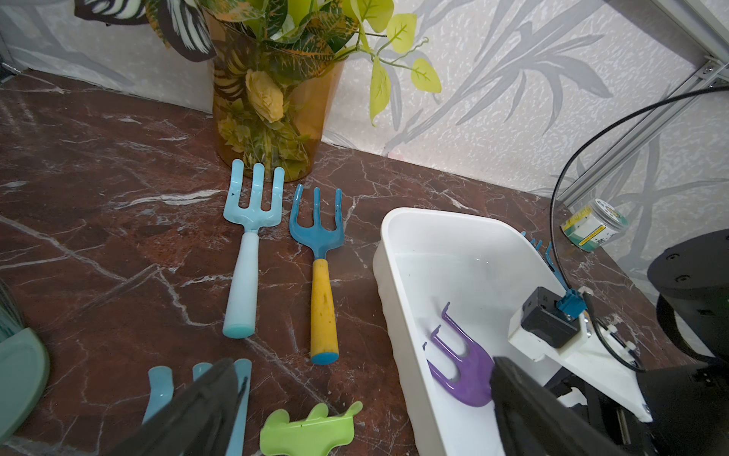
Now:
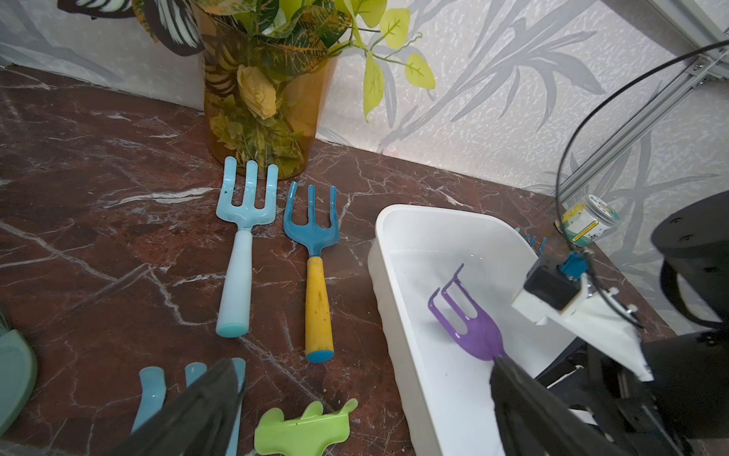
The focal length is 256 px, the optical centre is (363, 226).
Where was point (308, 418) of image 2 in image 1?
[313, 420]
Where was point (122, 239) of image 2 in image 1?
[131, 240]
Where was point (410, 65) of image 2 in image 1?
[416, 69]
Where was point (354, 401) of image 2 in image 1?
[359, 404]
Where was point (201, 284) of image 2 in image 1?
[208, 285]
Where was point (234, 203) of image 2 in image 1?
[240, 205]
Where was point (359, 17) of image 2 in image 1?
[366, 22]
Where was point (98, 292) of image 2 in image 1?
[108, 292]
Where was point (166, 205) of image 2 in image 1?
[175, 207]
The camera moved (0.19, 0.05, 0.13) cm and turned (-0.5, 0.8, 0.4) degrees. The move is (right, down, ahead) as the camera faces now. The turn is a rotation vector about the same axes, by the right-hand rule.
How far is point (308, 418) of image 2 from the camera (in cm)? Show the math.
In image 1: (313, 420)
Lens distortion: small, but non-square pixels can throw off triangulation
Depth ≈ 19.5 cm
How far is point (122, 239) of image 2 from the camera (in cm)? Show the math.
In image 1: (131, 240)
Lens distortion: small
With the camera's turn undone = (131, 240) rotated by (0.5, -0.8, -0.4) degrees = (125, 240)
Disparity in x = 125 − 122 = 3 px, too small to triangulate
Depth ≈ 24.3 cm
